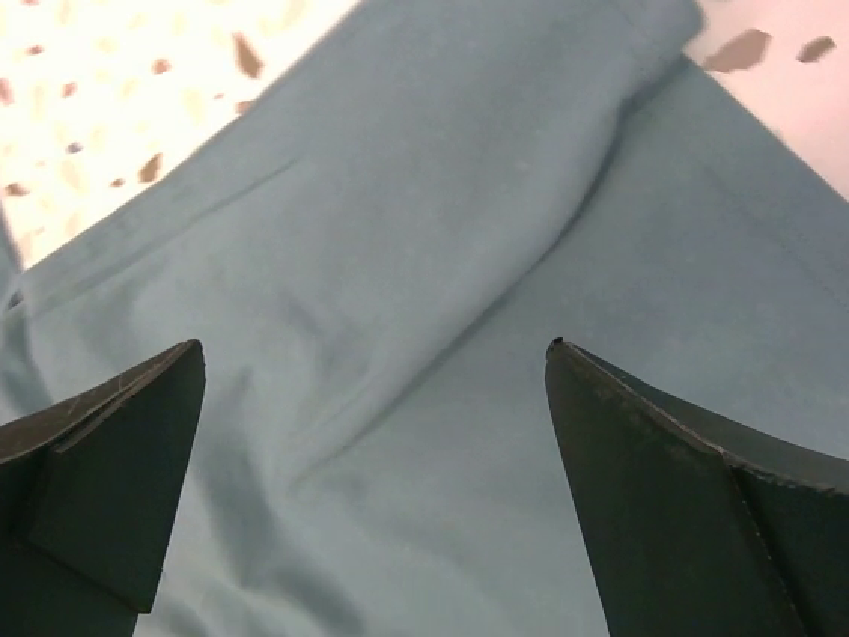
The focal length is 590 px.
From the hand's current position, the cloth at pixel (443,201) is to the right.
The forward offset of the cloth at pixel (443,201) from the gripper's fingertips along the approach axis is 103 millimeters.
